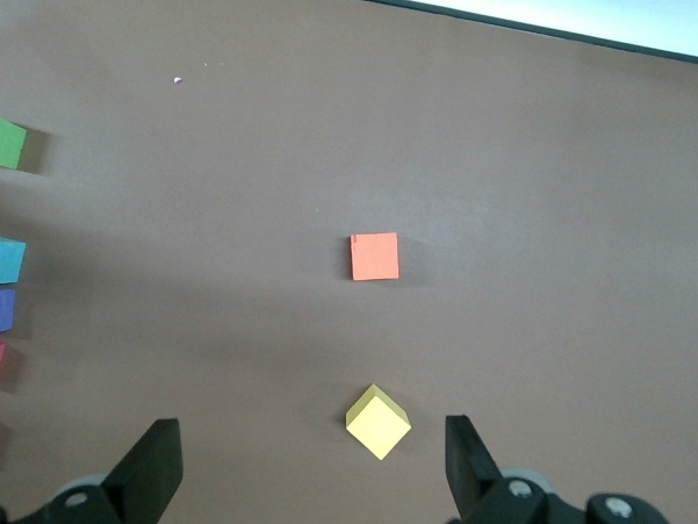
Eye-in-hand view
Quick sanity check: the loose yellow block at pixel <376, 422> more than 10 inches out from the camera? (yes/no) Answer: Yes
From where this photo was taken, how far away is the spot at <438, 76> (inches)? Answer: 25.2
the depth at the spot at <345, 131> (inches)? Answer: 25.1
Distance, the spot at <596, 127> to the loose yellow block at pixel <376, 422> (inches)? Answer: 20.4
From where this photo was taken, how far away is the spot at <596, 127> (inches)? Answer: 25.4
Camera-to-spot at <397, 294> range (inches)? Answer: 25.4
